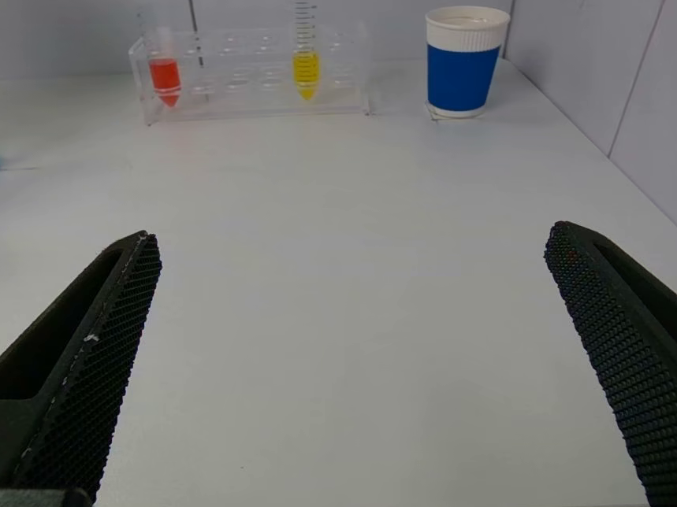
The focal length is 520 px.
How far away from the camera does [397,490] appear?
0.219 m

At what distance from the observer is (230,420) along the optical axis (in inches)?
9.76

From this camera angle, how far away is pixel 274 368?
27.4 cm

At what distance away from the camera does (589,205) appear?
0.398 m

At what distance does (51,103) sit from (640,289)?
0.653 metres

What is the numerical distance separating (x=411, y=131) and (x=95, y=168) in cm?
30.0

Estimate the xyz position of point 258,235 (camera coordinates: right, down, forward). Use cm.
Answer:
(-5.8, -1.3, 37.1)

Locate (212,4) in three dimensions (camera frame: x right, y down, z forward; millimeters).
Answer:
(-156, -307, 628)

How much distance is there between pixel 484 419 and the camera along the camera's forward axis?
0.248m

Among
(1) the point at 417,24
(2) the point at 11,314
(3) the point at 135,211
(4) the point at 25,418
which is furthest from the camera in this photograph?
(1) the point at 417,24

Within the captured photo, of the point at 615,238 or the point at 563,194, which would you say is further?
the point at 563,194

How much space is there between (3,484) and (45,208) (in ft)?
1.311

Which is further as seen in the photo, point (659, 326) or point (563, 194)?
point (563, 194)

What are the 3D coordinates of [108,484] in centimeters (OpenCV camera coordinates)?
(-10.3, 10.3, 22.1)

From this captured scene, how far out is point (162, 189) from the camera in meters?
0.427

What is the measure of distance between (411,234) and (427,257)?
1.11 inches

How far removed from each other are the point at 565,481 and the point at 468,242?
0.176m

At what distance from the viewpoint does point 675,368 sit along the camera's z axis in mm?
83

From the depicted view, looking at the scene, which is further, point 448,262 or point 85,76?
point 85,76

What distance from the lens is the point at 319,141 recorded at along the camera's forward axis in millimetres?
493

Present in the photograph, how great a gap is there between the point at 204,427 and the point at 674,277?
298mm

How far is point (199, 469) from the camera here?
22.7cm

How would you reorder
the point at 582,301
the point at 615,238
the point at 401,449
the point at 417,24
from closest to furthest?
the point at 582,301, the point at 401,449, the point at 615,238, the point at 417,24
